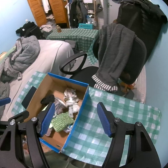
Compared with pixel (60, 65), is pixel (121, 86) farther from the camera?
Yep

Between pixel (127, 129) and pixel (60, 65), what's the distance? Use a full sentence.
The segment joining pixel (127, 129) and pixel (60, 65) has a length of 65.4 cm.

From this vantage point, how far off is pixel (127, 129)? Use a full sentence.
By my estimate, pixel (127, 129) is 7.3 cm from the camera.

